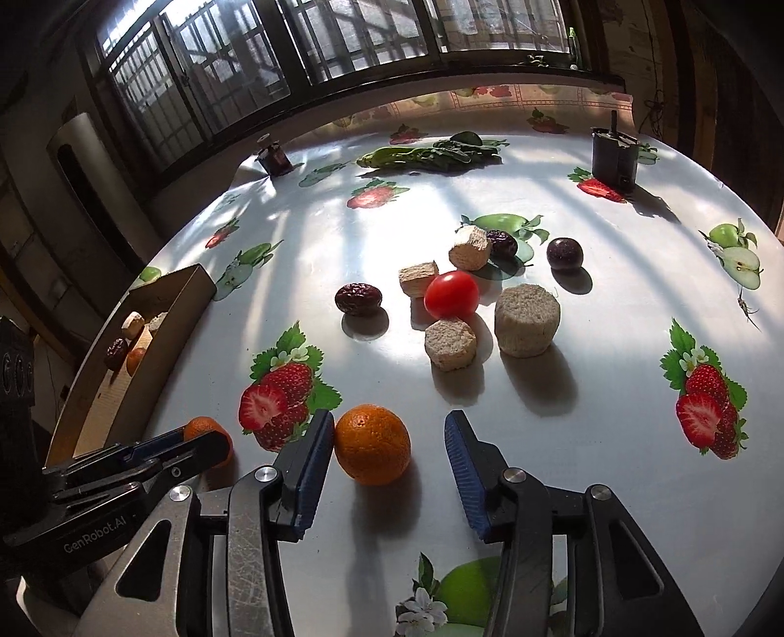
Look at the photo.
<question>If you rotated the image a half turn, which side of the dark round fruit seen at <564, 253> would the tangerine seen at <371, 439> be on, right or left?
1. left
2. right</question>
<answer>2. right</answer>
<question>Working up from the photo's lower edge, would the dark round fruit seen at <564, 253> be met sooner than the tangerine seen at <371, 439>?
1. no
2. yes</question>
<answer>1. no</answer>
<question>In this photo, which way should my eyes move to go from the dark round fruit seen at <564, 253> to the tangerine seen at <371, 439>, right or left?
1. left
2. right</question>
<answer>1. left</answer>
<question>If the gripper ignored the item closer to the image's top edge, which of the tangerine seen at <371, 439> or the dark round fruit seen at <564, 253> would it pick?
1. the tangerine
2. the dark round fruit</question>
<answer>1. the tangerine</answer>
